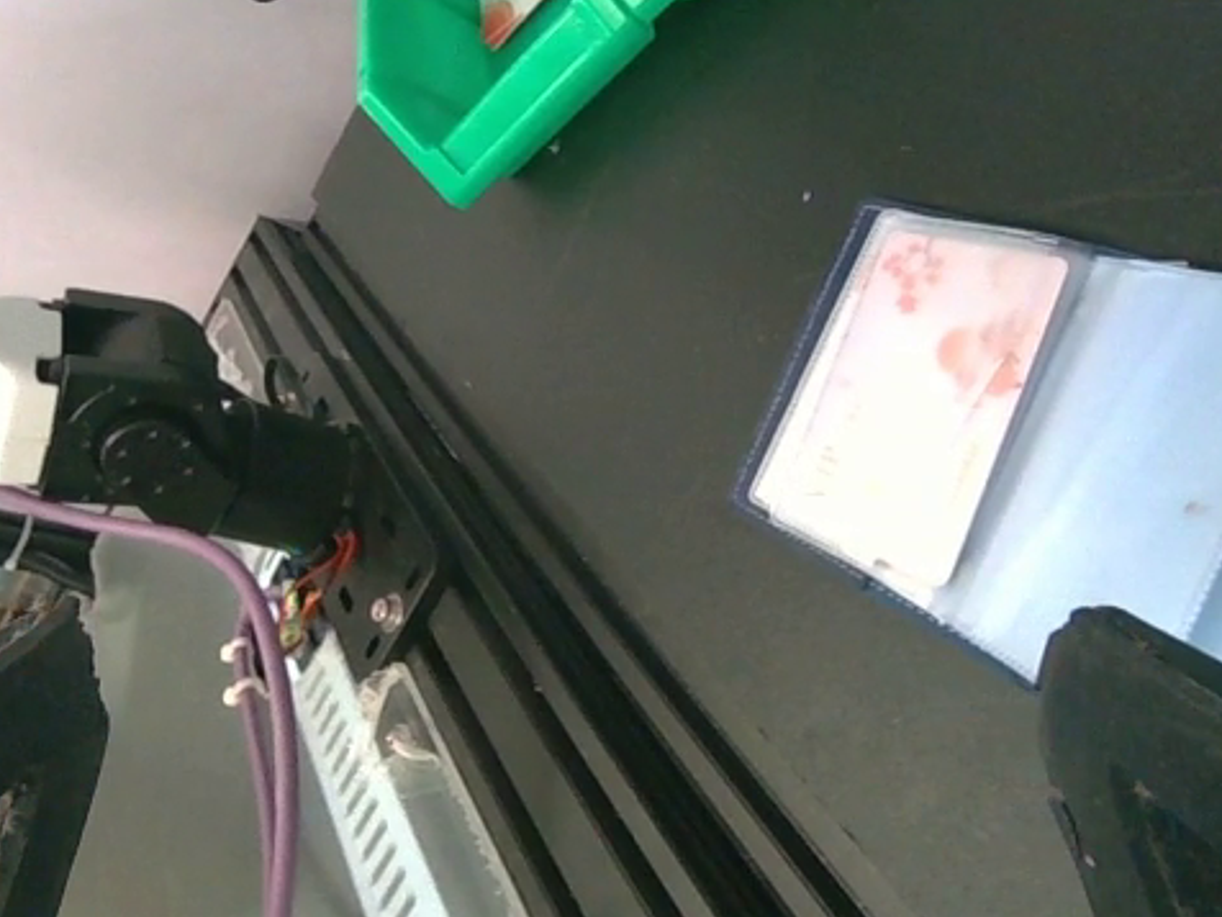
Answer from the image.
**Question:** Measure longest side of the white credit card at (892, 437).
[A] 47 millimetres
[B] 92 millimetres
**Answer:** B

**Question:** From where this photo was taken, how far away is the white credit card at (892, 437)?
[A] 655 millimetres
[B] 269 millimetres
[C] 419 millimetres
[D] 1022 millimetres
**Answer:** B

